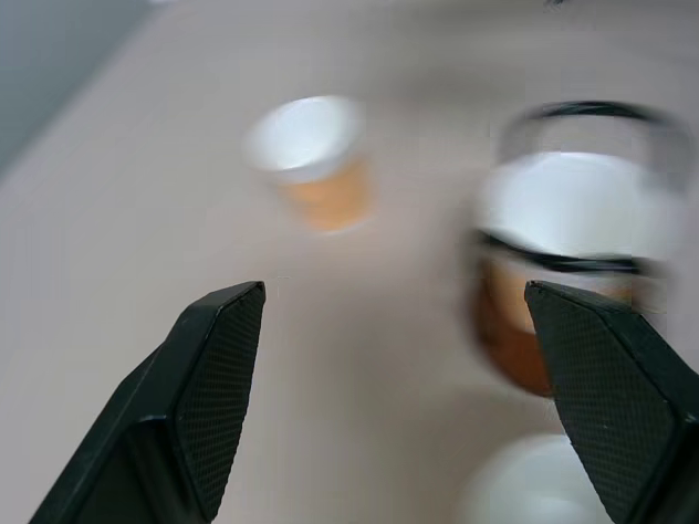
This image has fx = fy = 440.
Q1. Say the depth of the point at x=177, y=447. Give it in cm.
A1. 6.0

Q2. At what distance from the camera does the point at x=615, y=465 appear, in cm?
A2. 7.0

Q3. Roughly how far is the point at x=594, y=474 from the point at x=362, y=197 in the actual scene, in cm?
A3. 29.8

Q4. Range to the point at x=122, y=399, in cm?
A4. 6.2

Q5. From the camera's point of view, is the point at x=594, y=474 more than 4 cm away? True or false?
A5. True.

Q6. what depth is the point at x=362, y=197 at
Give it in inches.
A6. 14.1

